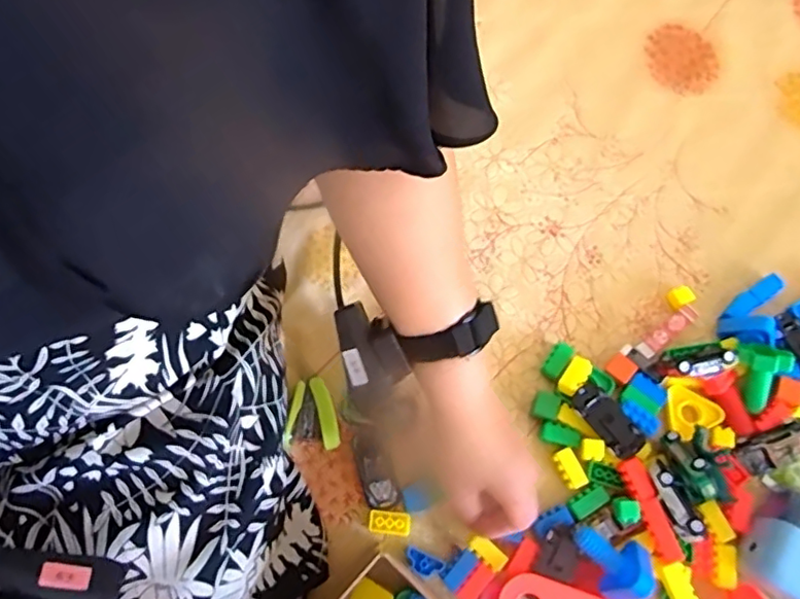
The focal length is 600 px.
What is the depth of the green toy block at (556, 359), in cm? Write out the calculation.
Edge pixels: (567, 343), (546, 378)
Real size ≈ 3.6 cm
Apparent size = sqrt((567 - 546)^2 + (378 - 343)^2) = 41 px
Depth = focal length * real size / apparent size = 600 * 3.6 / 41 = 52.7 cm
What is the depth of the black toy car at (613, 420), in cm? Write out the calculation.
Edge pixels: (580, 387), (636, 453)
Real size ≈ 7.3 cm
Apparent size = sqrt((636 - 580)^2 + (453 - 387)^2) = 87 px
Depth = focal length * real size / apparent size = 600 * 7.3 / 87 = 50.3 cm
